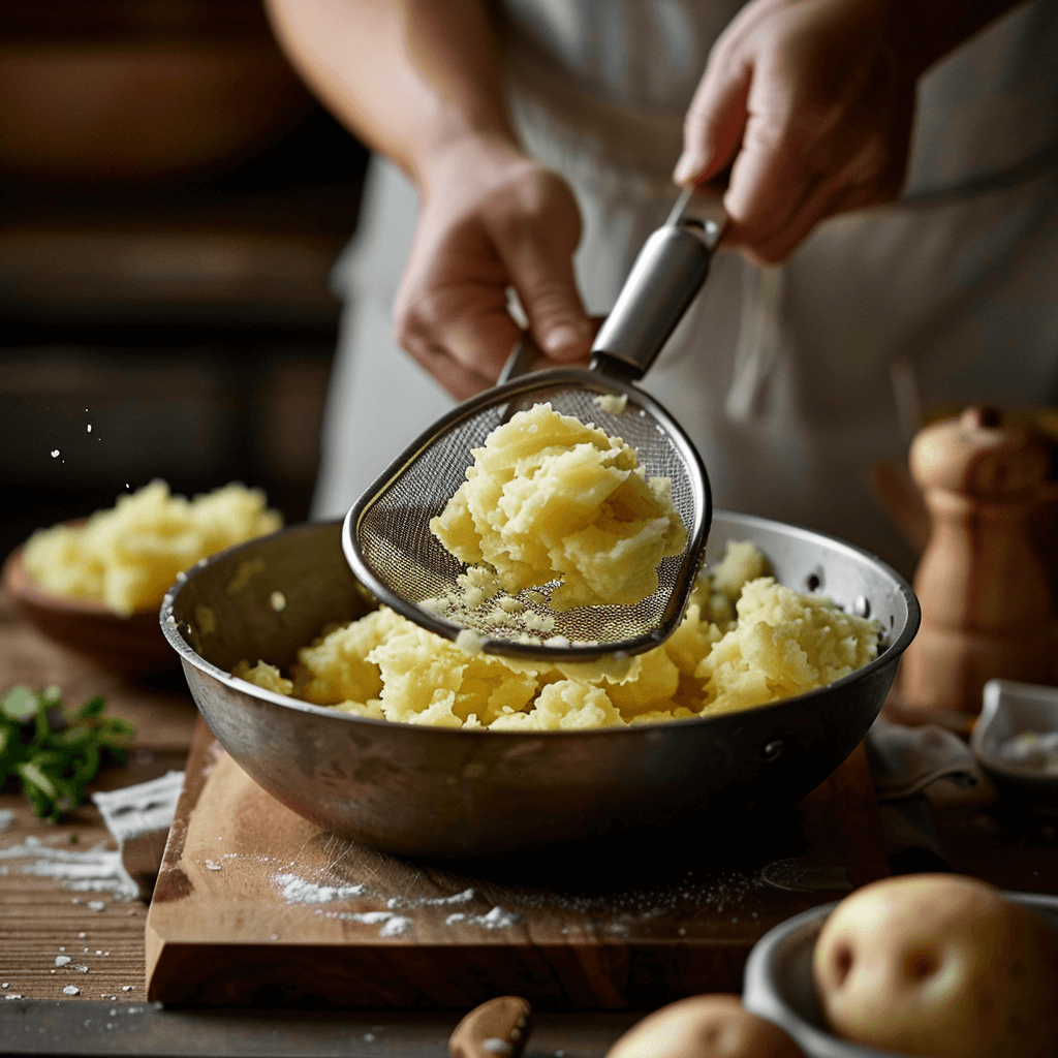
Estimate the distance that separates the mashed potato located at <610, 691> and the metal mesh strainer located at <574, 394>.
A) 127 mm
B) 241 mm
A
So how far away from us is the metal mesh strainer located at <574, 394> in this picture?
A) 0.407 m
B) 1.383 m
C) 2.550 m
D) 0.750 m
D
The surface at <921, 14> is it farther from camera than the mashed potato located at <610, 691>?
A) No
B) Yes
B
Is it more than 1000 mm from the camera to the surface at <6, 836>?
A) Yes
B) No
B
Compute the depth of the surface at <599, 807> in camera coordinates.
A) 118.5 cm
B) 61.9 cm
B
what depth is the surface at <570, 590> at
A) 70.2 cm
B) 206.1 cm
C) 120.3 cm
A
